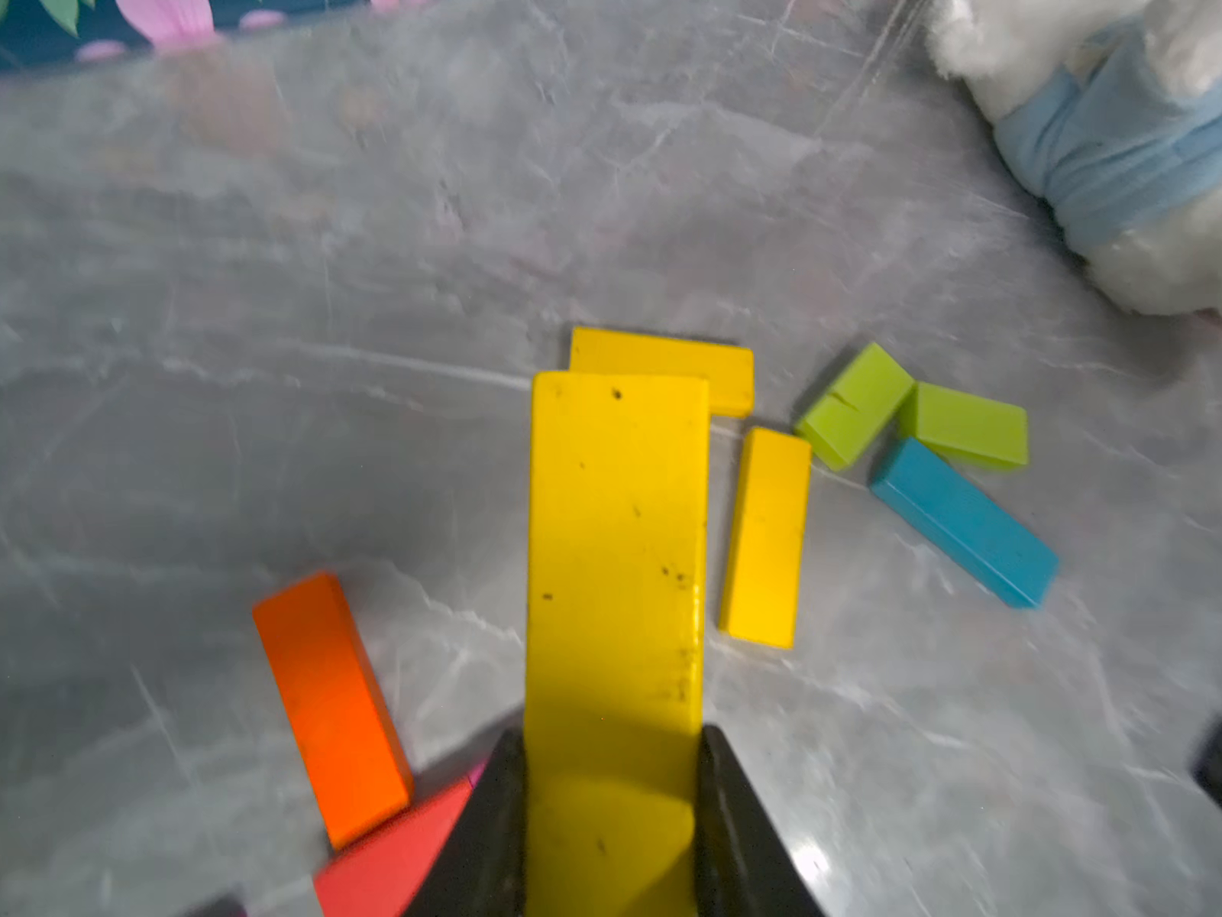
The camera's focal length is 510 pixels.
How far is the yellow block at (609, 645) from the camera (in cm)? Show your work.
Real size ≈ 2.7 cm
Opposite edges: (527, 644), (701, 648)
Size in pixels = sqrt((701 - 527)^2 + (648 - 644)^2) = 174 px
Depth = focal length * real size / size in pixels = 510 * 2.7 / 174 = 7.9 cm
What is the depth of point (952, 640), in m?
0.246
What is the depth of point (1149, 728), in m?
0.246
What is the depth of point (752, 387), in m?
0.252
